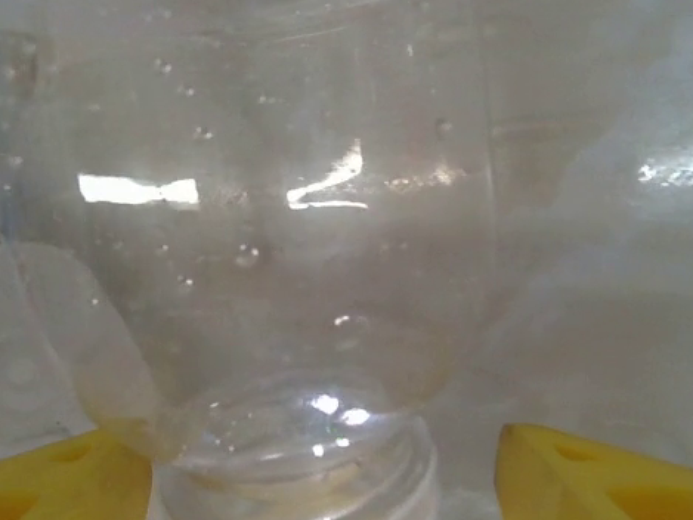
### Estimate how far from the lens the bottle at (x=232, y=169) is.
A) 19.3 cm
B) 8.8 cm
B) 8.8 cm

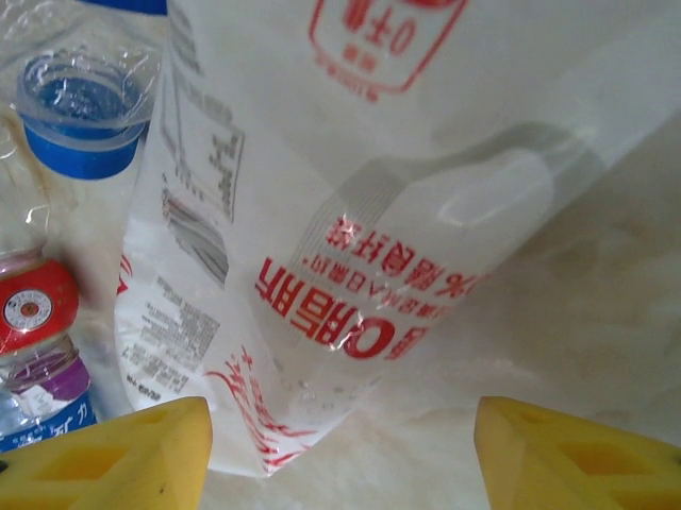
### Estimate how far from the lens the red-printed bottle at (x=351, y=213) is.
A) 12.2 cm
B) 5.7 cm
B) 5.7 cm

